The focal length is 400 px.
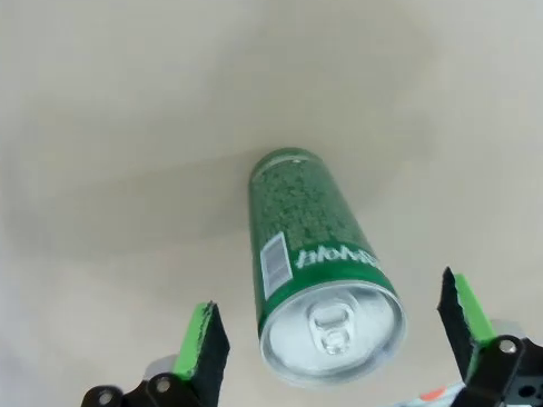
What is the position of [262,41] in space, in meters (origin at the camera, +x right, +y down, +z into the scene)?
(-0.006, -0.087, 0.205)

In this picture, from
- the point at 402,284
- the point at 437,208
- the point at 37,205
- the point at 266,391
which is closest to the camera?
the point at 37,205

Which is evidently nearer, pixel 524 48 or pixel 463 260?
pixel 524 48

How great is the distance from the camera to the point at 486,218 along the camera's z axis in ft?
0.887

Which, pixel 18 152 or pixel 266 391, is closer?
pixel 18 152

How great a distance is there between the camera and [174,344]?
29.9cm

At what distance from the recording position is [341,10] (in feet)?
0.653

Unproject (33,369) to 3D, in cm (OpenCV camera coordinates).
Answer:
(-22.3, 15.4, 30.8)

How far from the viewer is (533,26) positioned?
0.205 metres

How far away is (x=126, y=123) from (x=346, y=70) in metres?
0.129

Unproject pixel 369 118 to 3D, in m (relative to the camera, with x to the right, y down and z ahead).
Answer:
(0.058, -0.050, 0.229)

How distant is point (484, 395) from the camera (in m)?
0.076

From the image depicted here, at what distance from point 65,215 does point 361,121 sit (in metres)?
0.197

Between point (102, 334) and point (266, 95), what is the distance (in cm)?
22.3

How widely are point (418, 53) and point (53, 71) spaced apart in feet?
0.696

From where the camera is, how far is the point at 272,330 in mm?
126

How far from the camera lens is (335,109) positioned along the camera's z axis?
0.225 m

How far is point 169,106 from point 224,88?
0.032 metres

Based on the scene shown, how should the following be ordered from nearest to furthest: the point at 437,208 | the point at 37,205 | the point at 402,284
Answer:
the point at 37,205, the point at 437,208, the point at 402,284

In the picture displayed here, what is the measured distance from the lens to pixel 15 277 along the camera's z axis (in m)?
0.262

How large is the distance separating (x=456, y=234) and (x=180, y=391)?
0.799 ft

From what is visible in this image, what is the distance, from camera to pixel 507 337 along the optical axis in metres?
0.094

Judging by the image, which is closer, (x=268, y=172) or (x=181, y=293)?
(x=268, y=172)
